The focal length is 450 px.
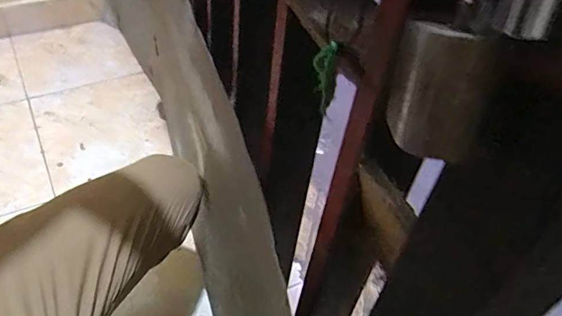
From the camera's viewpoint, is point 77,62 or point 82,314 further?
point 77,62

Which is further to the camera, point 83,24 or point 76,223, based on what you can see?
point 83,24

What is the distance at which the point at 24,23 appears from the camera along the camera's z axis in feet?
4.721

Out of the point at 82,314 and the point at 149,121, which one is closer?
the point at 82,314

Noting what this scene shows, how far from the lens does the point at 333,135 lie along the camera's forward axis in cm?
30.3

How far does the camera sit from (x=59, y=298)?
472 millimetres

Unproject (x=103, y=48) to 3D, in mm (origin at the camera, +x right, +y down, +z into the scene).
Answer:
(-577, -359, 1400)

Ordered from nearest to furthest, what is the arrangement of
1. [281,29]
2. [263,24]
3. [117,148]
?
1. [281,29]
2. [263,24]
3. [117,148]

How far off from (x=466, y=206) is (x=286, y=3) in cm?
13.9

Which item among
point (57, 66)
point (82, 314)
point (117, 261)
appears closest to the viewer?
point (82, 314)

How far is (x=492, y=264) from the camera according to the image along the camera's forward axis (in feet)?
0.585

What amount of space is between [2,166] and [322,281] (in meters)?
0.987

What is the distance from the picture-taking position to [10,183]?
95.3 centimetres

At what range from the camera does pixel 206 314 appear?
783 mm

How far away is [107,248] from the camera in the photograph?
0.533 meters

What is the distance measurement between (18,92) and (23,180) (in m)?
0.378

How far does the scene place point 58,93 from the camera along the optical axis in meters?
1.191

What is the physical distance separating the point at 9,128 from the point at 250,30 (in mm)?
961

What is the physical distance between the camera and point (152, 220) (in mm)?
574

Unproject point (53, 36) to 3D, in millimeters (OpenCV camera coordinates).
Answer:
(-771, -413, 1436)

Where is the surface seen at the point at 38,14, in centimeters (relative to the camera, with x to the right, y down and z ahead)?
(-83.3, -49.6, 145.1)

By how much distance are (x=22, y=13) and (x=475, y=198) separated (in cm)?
167.2

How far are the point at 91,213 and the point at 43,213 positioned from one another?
5.8 cm
